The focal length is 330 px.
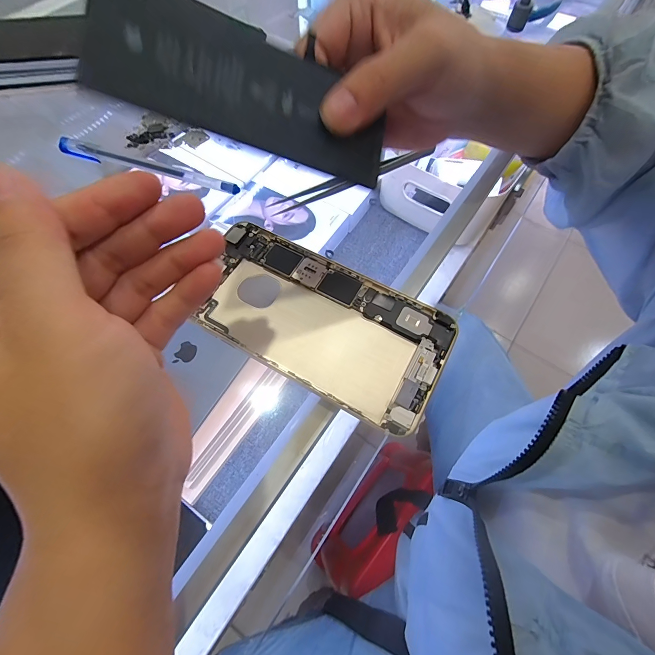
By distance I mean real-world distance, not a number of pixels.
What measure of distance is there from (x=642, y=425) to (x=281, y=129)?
0.759 feet

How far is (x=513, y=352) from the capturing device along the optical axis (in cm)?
114.3

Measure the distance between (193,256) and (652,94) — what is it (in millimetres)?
277

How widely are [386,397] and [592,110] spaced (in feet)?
0.687

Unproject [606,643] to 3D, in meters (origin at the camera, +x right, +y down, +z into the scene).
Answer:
(0.107, 0.121, 0.126)

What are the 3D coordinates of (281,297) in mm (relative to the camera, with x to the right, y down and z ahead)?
(-28, -18, 203)

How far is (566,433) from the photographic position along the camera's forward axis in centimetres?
18.0

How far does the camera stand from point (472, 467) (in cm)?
24.9

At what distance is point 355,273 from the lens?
204 mm

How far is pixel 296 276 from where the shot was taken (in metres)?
0.205

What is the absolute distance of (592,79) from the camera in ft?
0.645

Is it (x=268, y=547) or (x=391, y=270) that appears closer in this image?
(x=268, y=547)

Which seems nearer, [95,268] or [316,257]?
[95,268]

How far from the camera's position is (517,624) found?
5.41 inches

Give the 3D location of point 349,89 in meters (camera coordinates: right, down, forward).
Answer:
(0.009, -0.101, 0.140)

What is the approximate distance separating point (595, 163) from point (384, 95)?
0.160m

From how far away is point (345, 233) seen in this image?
574mm

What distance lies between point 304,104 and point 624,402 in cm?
23.0

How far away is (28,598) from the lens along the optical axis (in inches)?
3.11

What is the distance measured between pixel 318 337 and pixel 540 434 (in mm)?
134

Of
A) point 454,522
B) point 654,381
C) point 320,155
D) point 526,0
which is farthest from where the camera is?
point 526,0

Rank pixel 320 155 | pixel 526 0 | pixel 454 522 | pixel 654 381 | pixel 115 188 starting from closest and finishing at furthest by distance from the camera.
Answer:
pixel 115 188
pixel 320 155
pixel 654 381
pixel 454 522
pixel 526 0

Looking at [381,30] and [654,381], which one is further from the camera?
[654,381]
